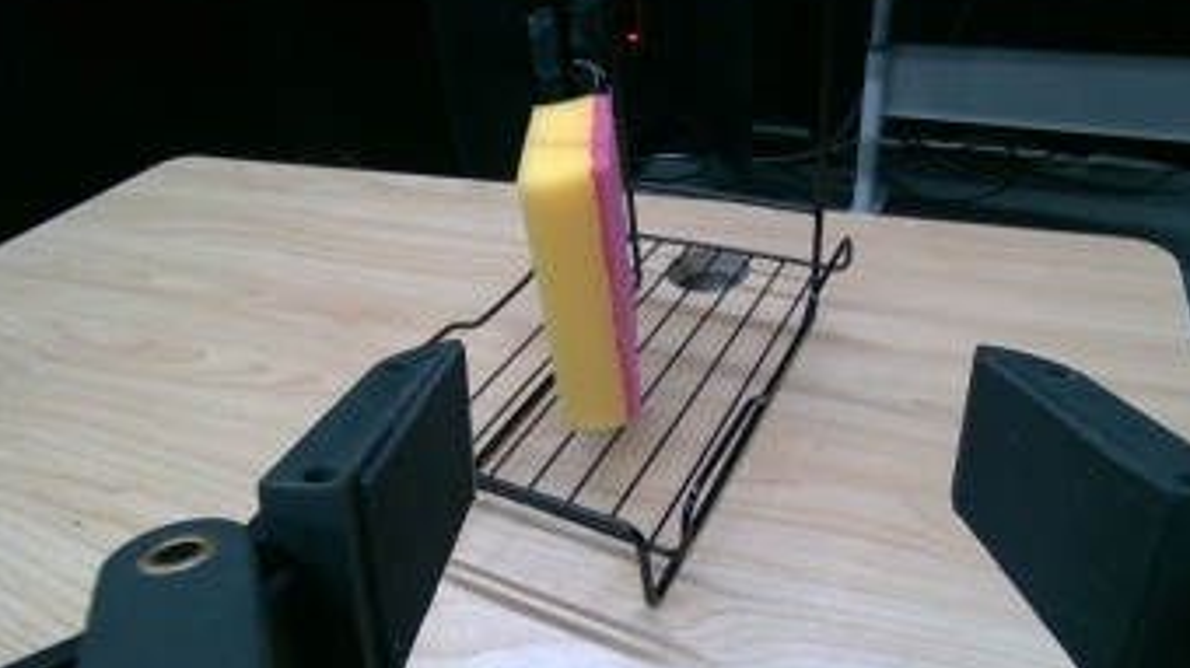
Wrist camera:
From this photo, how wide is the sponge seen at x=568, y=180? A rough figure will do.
3 cm
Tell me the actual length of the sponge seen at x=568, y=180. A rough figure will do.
12 cm
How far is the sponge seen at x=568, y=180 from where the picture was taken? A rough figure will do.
24 cm
